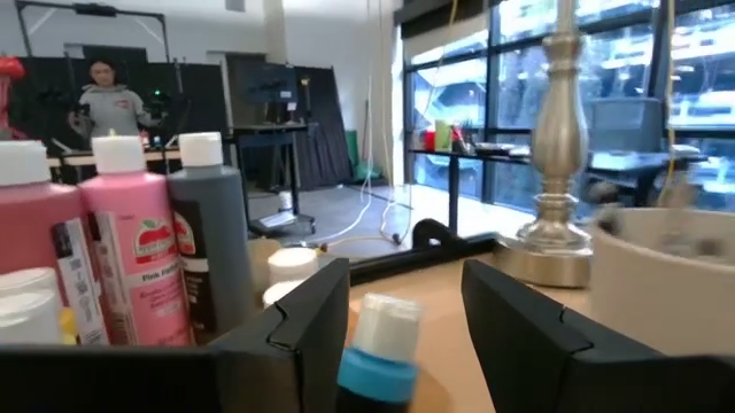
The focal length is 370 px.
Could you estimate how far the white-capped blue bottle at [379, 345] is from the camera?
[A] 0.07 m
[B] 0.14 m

[B]

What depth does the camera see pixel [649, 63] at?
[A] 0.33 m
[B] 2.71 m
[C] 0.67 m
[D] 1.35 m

[B]

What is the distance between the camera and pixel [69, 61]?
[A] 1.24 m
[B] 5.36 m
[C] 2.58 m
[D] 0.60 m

[C]

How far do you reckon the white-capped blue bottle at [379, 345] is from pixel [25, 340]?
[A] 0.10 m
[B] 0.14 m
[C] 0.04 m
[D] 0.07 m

[B]

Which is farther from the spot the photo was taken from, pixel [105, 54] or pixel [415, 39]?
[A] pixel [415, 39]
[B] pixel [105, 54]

[A]

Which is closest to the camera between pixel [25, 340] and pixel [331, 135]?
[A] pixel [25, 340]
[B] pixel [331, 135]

[A]

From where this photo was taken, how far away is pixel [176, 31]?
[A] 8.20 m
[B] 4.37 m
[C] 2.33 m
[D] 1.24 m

[B]

